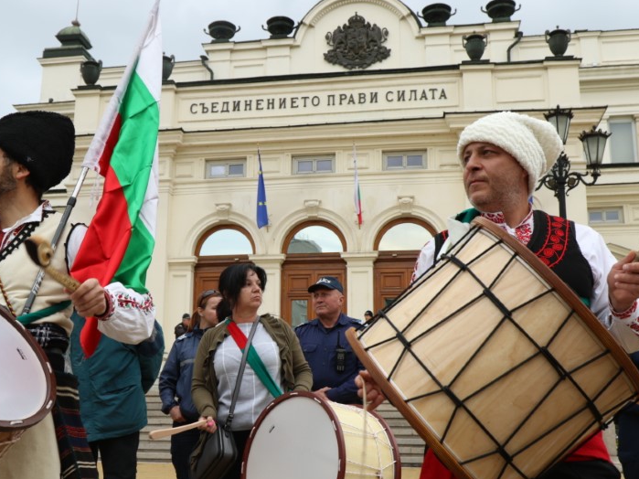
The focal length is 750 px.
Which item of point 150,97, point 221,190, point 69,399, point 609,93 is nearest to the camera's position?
point 69,399

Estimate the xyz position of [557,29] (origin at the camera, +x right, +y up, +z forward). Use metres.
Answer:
(6.79, 5.99, 21.94)

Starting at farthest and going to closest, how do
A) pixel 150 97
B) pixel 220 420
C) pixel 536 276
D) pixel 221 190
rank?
pixel 221 190, pixel 220 420, pixel 150 97, pixel 536 276

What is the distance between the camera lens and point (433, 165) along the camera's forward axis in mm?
20890

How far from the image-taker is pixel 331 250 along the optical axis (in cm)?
2098

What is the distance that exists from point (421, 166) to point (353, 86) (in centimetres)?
328

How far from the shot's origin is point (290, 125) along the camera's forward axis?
71.5 feet

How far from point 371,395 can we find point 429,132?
60.5 ft

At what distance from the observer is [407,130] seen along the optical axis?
68.9 ft

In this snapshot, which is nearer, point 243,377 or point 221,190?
point 243,377

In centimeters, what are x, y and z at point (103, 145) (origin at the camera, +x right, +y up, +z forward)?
(-98, 43, 338)

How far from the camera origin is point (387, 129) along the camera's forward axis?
68.9ft

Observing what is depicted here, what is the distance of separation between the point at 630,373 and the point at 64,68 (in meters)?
31.1

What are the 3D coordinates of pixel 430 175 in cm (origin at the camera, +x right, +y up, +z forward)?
(304, 177, 2084)

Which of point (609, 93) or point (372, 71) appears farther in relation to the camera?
point (609, 93)

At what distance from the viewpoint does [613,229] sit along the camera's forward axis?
2484cm

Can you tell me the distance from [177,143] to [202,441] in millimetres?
18103

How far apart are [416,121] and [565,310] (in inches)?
751

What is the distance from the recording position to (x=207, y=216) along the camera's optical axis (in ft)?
70.1

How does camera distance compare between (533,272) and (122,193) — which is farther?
(122,193)

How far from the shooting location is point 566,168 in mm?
12646

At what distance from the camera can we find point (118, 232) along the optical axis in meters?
3.08

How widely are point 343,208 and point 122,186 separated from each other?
17.7 meters
